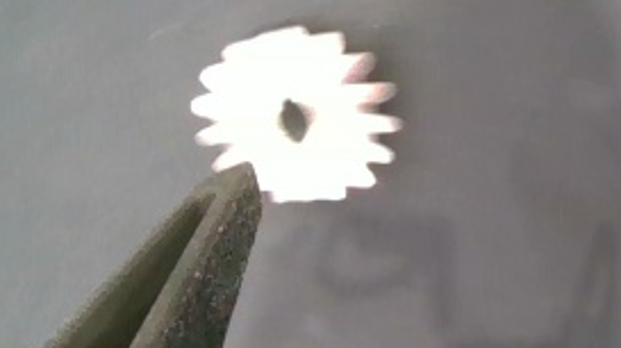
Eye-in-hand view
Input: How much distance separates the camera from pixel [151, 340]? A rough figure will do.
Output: 9 centimeters
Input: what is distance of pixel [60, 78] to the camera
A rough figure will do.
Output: 26 centimeters
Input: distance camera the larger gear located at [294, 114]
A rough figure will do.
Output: 22 centimeters
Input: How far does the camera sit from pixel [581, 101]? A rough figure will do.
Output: 22 centimeters
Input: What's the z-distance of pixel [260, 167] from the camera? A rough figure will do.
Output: 23 centimeters
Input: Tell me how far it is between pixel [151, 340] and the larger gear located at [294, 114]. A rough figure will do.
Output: 13 centimeters
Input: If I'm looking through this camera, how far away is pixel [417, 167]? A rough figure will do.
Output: 24 centimeters
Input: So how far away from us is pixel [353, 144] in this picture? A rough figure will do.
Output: 21 centimeters
